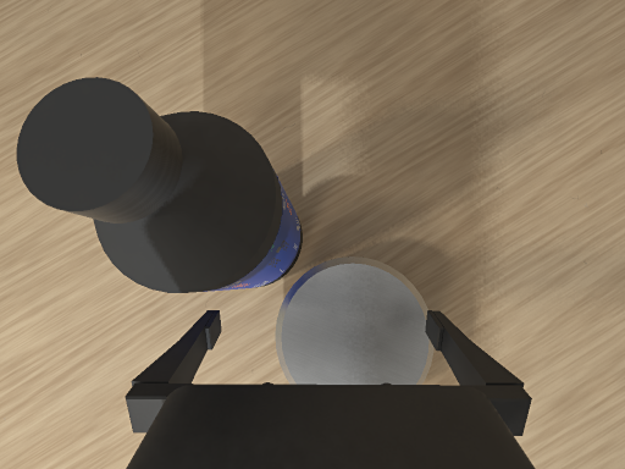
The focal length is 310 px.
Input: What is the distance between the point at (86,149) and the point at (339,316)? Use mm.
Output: 133
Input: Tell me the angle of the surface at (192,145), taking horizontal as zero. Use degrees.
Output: 56
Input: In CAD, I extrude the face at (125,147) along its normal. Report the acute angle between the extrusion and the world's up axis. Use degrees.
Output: 0
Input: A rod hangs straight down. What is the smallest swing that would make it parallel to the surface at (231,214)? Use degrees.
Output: 35
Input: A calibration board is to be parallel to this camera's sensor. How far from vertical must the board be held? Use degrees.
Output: 81
